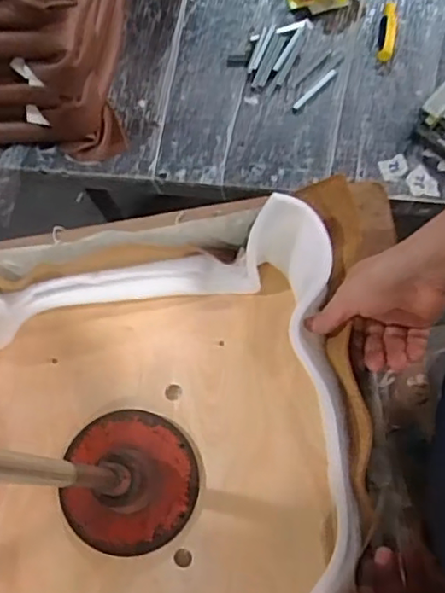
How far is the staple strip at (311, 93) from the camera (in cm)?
112.1
